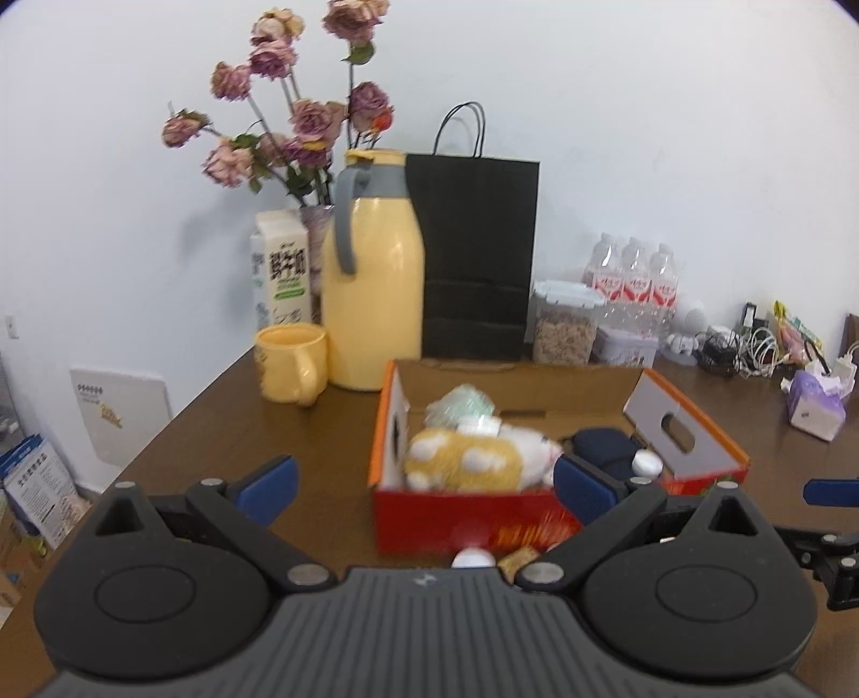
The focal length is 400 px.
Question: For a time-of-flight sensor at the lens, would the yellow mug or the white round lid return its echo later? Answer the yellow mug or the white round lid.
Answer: the yellow mug

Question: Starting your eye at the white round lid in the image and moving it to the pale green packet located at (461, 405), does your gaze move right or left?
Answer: left

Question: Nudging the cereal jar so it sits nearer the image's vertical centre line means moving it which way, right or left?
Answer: left

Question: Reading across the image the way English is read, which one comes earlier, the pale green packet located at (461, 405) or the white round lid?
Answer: the pale green packet

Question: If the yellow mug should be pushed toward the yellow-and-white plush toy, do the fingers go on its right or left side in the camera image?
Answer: left

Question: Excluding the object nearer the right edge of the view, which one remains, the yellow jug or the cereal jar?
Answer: the yellow jug

